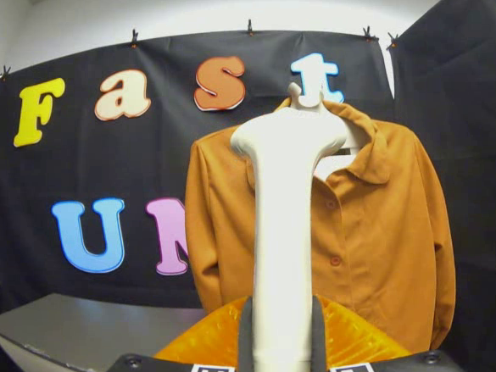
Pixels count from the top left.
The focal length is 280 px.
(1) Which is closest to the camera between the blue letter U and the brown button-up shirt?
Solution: Should be the brown button-up shirt.
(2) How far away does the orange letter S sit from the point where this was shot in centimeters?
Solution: It's 100.6 centimeters away.
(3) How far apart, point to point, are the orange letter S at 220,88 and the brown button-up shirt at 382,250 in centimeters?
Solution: 89.1 centimeters or so.
